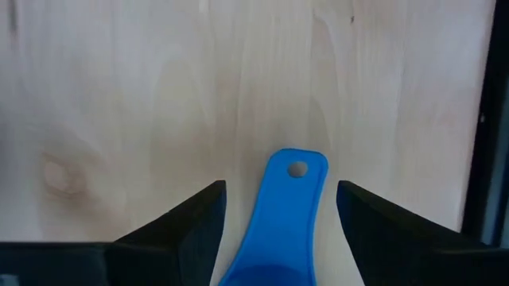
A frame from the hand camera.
How far sideways must you move the gripper to be aligned with the blue handle located at 296,169? Use millimeters.
11 right
How much reach is still needed along the approach axis to get level with the blue handle located at 296,169? Use millimeters. Number only.
27
